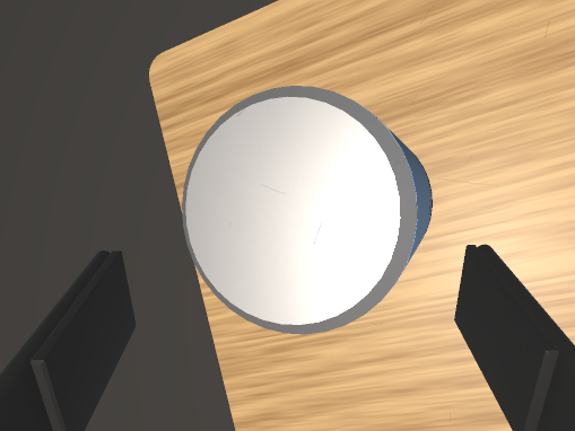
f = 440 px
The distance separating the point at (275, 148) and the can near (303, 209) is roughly 20 millimeters.
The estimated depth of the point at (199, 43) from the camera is 259 millimeters.
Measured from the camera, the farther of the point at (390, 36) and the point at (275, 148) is the point at (390, 36).
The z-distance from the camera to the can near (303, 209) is 127 millimeters.
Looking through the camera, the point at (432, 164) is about 218 millimeters away.
